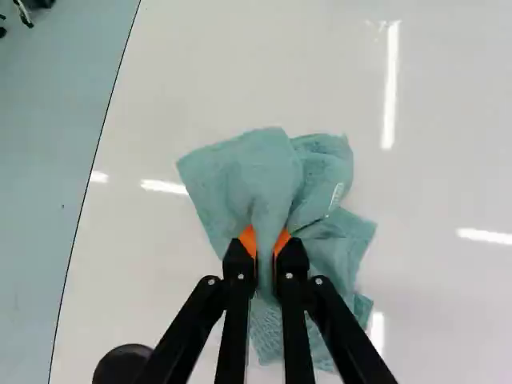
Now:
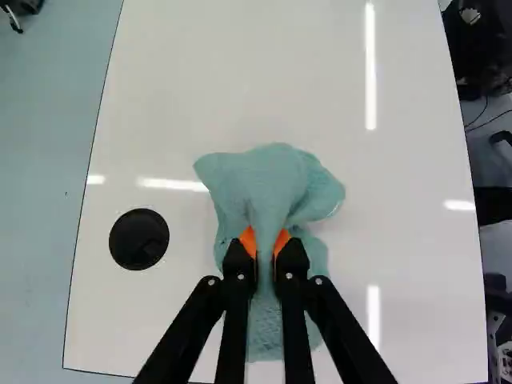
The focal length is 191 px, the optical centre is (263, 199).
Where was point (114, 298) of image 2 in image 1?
out of view
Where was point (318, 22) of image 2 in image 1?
[404, 77]
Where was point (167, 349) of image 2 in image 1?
on the gripper
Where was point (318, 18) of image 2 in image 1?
[404, 72]
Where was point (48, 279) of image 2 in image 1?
out of view
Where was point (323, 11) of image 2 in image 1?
[410, 62]
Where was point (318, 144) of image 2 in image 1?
[402, 267]
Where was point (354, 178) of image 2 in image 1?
[450, 323]
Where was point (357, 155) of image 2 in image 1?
[456, 288]
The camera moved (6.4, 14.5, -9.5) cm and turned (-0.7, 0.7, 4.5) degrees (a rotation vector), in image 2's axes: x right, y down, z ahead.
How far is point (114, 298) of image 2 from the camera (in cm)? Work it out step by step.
Match in image 1: out of view, so can't triangulate
Depth ~ 27.0 cm
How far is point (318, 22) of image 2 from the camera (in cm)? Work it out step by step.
Match in image 1: (404, 77)
Lens distortion: small
Without the rotation = (404, 77) rotated by (0.7, -0.7, -4.5) degrees = (392, 64)
Disparity in x = 392 - 318 = 74 px
Pixels from centre = 392 - 263 = 129 px
Depth = (focal length * move right - pixels from centre * move ahead) / disparity = (191 * 6.4 - 129 * (-9.5)) / 74 = (1222.4 - (-1225.5)) / 74 = 2447.9 / 74 = 33.1 cm
